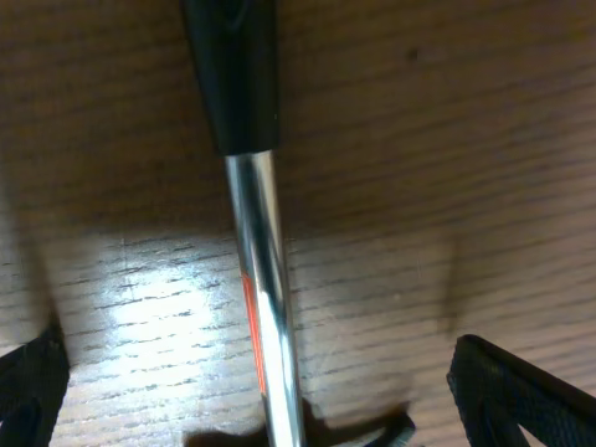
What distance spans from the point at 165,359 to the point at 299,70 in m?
0.074

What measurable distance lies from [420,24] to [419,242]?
0.150 feet

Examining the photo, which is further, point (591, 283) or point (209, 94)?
point (591, 283)

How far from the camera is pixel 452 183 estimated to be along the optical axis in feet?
0.300

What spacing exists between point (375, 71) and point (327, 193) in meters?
0.026

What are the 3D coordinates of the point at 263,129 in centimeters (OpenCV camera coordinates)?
(-0.6, -1.7, 7.3)

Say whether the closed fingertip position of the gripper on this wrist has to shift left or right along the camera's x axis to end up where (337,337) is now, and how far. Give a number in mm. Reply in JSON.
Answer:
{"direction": "right", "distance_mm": 20}

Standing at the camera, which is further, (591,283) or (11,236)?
(591,283)

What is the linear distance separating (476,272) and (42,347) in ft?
0.330

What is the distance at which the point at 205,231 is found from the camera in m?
0.086

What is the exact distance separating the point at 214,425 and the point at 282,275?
53mm

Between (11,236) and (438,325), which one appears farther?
(438,325)

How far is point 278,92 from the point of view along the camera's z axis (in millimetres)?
74

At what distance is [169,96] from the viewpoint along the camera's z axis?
0.074 metres

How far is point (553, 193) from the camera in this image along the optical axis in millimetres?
96

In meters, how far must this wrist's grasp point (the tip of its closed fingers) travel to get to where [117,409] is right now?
0.041

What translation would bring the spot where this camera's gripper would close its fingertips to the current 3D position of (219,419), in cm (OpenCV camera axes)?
(-1.1, 1.9, 1.4)

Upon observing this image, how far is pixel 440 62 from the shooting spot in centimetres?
8.1

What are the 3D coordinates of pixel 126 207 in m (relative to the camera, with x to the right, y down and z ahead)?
(-0.036, -0.003, 0.081)

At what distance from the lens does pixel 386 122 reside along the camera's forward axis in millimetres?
84

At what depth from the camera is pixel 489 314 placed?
0.108 metres

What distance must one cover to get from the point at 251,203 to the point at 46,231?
0.045m

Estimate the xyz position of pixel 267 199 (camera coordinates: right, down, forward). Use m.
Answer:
(-0.006, -0.005, 0.079)

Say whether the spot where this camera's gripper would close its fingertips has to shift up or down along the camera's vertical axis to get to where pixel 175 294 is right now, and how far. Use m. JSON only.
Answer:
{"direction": "up", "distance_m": 0.018}

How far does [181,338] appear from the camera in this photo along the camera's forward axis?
0.096m
